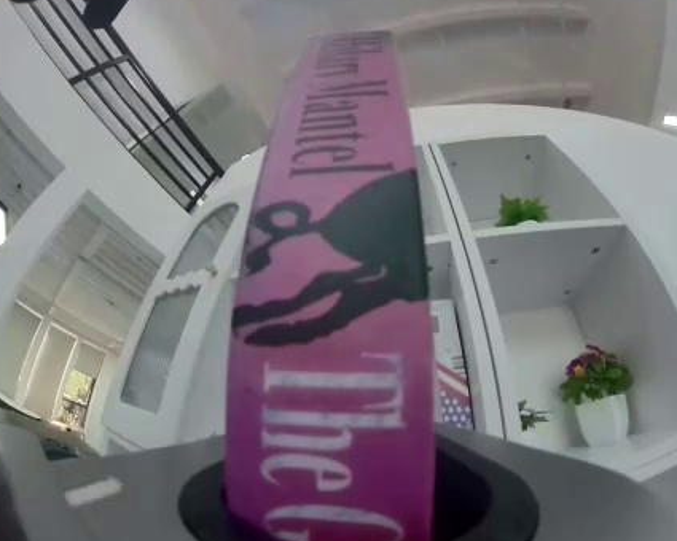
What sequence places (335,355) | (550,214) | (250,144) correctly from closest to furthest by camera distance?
1. (335,355)
2. (550,214)
3. (250,144)

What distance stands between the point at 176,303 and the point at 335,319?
0.522 m

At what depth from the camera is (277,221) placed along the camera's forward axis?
0.073 metres

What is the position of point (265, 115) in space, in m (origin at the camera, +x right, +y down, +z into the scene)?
(-1.030, -2.165, 3.083)

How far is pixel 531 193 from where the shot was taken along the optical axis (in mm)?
505

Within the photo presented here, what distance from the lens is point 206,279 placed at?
44.1cm

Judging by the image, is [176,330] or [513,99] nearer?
[176,330]

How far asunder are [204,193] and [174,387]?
2.497 metres

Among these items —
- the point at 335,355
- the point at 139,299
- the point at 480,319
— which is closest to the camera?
the point at 335,355

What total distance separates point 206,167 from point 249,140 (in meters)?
1.424

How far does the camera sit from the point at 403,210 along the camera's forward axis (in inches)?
2.87

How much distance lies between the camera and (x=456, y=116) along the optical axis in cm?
114.5

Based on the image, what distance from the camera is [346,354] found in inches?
2.28

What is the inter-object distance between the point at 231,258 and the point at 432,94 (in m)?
4.172

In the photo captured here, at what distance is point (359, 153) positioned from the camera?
8.3cm

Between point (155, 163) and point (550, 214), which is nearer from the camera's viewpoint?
point (550, 214)

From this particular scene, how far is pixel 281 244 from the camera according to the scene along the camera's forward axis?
7.0 centimetres

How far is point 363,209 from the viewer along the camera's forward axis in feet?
0.239

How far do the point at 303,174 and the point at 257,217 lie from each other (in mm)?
21

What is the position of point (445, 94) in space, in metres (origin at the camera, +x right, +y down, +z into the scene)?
(1.557, -2.763, 3.139)

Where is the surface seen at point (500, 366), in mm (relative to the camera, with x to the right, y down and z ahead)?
(158, 91, 192)

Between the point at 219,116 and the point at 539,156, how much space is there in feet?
13.694
